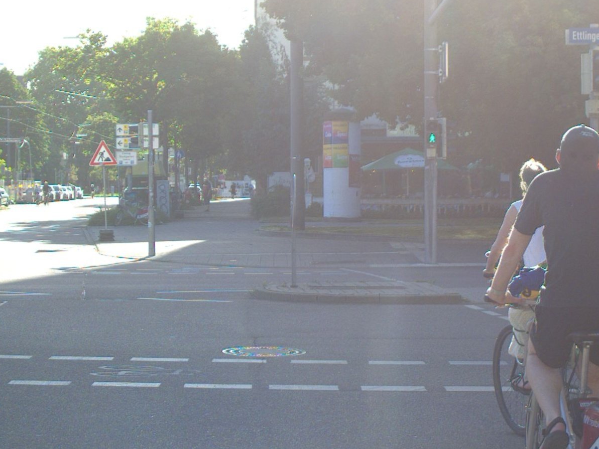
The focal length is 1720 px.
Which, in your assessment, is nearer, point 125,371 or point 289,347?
point 125,371

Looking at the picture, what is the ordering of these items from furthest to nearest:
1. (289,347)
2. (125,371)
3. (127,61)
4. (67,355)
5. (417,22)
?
(127,61) > (417,22) > (289,347) > (67,355) > (125,371)

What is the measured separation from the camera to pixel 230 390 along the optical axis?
1306 cm

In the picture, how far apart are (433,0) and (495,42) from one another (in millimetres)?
2254

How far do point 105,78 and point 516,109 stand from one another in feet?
115

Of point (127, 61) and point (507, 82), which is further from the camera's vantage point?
point (127, 61)

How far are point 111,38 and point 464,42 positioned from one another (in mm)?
40368

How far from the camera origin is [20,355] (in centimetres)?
1509

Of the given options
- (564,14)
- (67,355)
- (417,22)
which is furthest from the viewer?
(417,22)

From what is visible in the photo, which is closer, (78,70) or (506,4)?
(506,4)

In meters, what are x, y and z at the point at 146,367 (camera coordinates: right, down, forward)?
(-1.29, 1.20, 14.49)

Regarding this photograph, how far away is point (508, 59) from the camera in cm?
4085

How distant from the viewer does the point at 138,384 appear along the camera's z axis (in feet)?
43.9

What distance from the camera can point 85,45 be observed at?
75.2m

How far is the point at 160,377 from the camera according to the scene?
1383cm

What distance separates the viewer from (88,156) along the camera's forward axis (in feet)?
165

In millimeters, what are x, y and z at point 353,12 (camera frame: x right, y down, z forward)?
(1363, -5361, 43762)

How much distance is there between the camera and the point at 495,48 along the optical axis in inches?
1622

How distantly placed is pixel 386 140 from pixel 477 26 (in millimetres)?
36229

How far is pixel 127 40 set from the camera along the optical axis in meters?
74.3

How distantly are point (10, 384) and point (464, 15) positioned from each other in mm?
29746

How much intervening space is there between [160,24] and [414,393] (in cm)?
6091

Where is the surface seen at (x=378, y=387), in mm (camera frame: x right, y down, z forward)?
(616, 1257, 13384)
